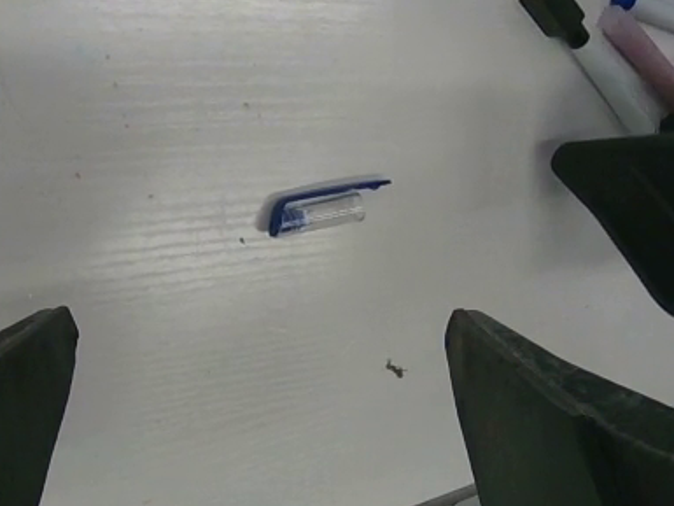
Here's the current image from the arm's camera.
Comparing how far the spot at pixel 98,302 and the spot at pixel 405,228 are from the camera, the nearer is the spot at pixel 98,302.
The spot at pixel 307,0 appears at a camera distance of 22 centimeters.
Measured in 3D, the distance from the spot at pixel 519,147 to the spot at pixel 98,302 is 18 centimeters.
